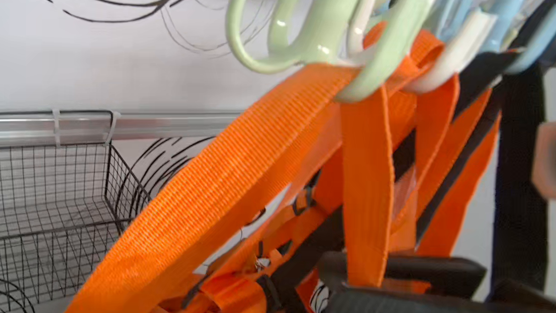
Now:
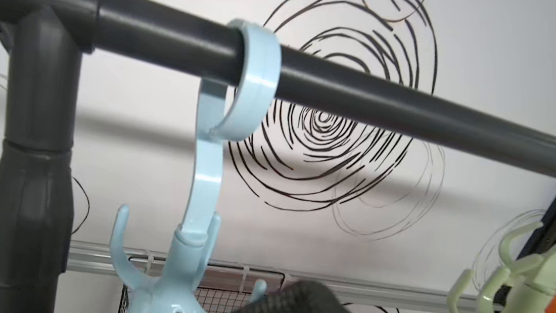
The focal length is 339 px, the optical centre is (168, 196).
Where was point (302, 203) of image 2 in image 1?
[117, 9]
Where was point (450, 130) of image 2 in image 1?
out of view
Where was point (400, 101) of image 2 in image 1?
out of view
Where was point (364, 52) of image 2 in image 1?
out of view
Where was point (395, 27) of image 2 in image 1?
out of view
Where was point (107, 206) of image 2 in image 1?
out of view
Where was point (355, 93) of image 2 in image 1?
out of view
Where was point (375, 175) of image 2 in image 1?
out of view
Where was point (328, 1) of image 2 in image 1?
out of view
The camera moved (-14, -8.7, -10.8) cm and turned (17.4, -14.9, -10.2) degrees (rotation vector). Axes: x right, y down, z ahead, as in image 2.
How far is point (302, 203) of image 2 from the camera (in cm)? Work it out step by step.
Same point in image 1: (117, 9)
Lens distortion: small, but non-square pixels can throw off triangulation
Depth ≈ 55.2 cm
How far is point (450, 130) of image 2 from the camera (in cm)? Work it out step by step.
Same point in image 1: out of view, so can't triangulate
Depth ≈ 15.4 cm
